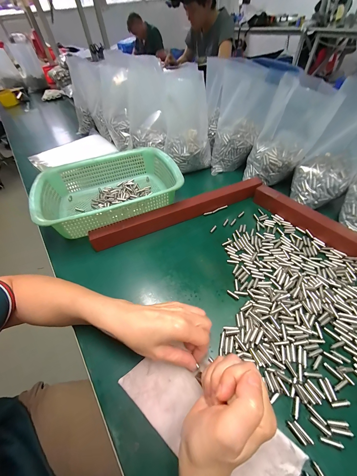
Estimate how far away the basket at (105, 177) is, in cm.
45.2
